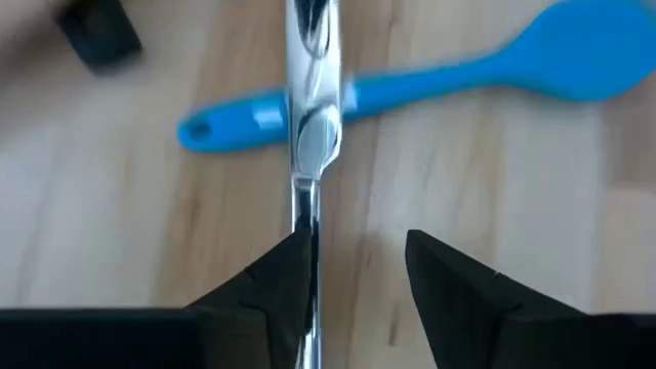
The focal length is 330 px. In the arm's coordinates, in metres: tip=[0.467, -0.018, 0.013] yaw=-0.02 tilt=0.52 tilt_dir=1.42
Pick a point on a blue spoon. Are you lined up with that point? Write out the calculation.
Blue spoon: at (581, 55)
Where the gripper would land: (351, 241)
Offset right in the picture ≈ 0.094 m
Offset up in the picture ≈ 0.076 m
Picture right, in the arm's axes = (cos(yaw), sin(yaw)) = (cos(-0.02), sin(-0.02)) = (1.000, -0.020)
Picture up, in the arm's axes = (-sin(yaw), cos(yaw)) = (0.020, 1.000)
Move = offset right × picture right + offset up × picture up = 0.094 × (1.000, -0.020) + 0.076 × (0.020, 1.000) = (0.096, 0.074) m
Target = tip + move = (0.467, -0.018) + (0.096, 0.074) = (0.563, 0.056) m
Distance to move = √(0.096² + 0.074²) = 0.121 m
Lined up (within 0.02 m)? 0.121 ≥ 0.02, so no
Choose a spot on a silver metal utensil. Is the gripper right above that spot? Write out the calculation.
Silver metal utensil: at (313, 14)
Where the gripper would land: (351, 241)
Offset right in the picture ≈ -0.017 m
Offset up in the picture ≈ 0.076 m
Picture right, in the arm's axes = (cos(yaw), sin(yaw)) = (cos(-0.02), sin(-0.02)) = (1.000, -0.020)
Picture up, in the arm's axes = (-sin(yaw), cos(yaw)) = (0.020, 1.000)
Move = offset right × picture right + offset up × picture up = -0.017 × (1.000, -0.020) + 0.076 × (0.020, 1.000) = (-0.015, 0.076) m
Target = tip + move = (0.467, -0.018) + (-0.015, 0.076) = (0.452, 0.058) m
Distance to move = √((-0.015)² + 0.076²) = 0.077 m
Lined up (within 0.02 m)? 0.077 ≥ 0.02, so no
